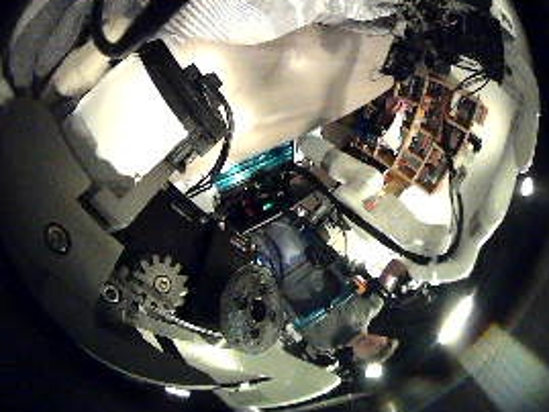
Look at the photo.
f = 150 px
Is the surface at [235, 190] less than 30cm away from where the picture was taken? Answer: Nope.
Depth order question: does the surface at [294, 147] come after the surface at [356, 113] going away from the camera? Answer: Nope.
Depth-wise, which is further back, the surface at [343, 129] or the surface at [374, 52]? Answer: The surface at [343, 129].
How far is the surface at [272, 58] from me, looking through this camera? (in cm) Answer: 19.4cm.
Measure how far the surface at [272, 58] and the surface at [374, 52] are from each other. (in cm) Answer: 44.5cm.
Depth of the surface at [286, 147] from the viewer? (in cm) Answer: 54.8cm.
